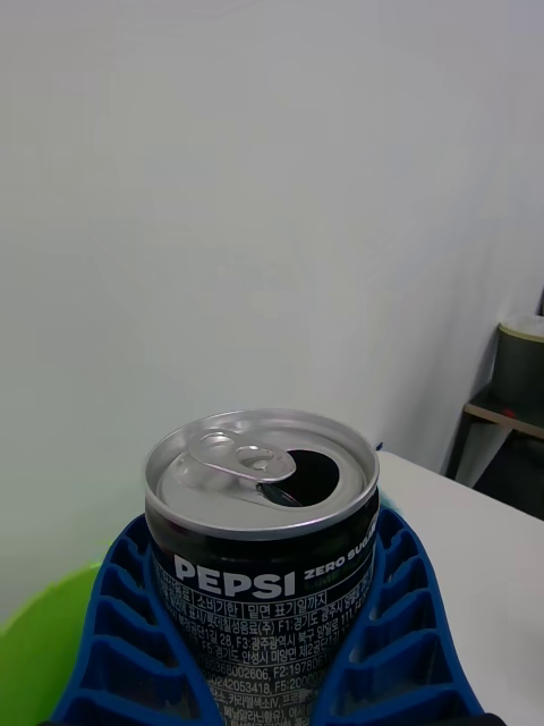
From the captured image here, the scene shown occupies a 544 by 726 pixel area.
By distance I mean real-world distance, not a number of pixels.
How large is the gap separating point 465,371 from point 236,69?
1.048m

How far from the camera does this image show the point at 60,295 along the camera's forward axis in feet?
1.056

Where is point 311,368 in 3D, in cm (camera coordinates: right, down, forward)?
(5.5, 0.4, 61.0)

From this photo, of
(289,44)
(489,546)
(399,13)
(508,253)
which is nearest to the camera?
(289,44)

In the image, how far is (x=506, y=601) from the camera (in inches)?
22.13

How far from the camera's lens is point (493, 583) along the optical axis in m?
0.589

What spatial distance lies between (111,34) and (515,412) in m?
1.412

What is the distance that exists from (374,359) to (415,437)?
392mm

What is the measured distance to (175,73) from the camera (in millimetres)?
334

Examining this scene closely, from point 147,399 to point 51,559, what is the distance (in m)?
0.161

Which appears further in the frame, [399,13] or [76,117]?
[399,13]

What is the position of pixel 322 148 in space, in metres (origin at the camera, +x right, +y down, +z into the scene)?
(0.057, -0.239, 0.488)

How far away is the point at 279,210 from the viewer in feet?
1.533

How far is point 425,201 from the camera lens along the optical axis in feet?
2.354

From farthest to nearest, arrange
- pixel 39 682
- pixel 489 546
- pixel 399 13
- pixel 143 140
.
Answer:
pixel 489 546 > pixel 399 13 > pixel 143 140 > pixel 39 682

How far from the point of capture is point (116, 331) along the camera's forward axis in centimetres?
36.6

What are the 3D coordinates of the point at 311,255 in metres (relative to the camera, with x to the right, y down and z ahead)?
(0.048, -0.131, 0.532)

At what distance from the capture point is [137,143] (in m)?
0.330

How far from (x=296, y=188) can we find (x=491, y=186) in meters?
0.656

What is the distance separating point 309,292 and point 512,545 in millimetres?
486

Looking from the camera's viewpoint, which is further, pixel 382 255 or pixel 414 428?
pixel 414 428

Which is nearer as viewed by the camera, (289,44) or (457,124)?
(289,44)

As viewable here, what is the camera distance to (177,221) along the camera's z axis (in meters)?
0.378
